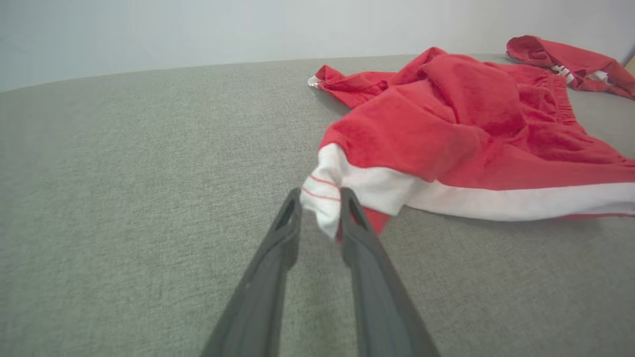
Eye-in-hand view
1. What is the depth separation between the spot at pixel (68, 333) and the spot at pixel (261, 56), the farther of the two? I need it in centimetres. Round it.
The spot at pixel (261, 56) is farther by 41 cm.
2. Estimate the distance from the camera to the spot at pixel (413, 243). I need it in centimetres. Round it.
16 cm or so.
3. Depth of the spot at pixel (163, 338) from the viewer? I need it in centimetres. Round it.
11 cm from the camera.
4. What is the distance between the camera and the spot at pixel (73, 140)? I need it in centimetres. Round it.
20 cm or so.
